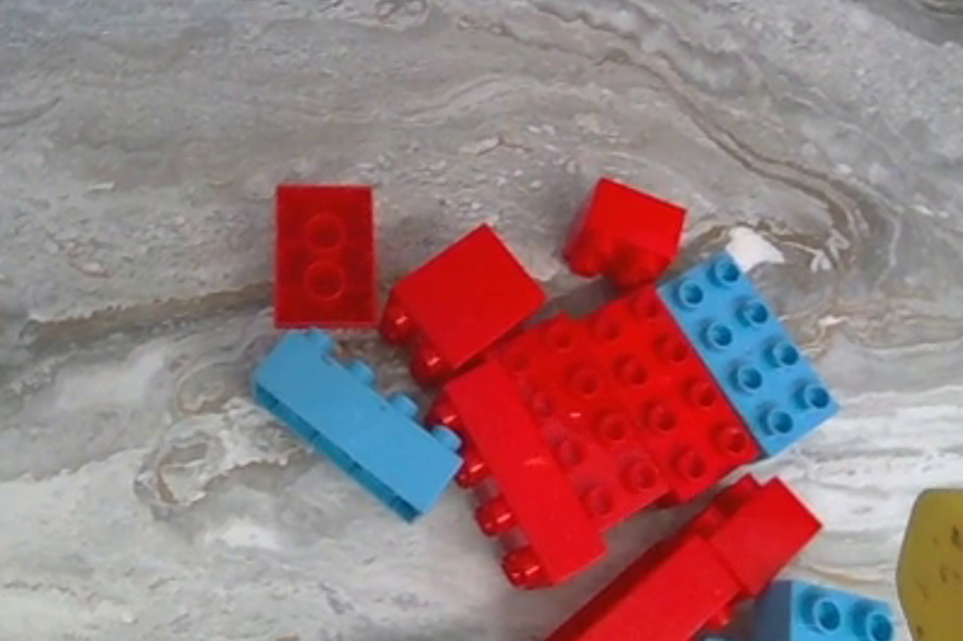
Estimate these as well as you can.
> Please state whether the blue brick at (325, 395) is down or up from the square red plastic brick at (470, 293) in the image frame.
down
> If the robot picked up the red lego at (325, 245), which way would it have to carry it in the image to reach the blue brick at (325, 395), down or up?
down
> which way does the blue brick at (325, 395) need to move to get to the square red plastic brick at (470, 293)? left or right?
right
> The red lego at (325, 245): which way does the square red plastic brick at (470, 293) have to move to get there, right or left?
left
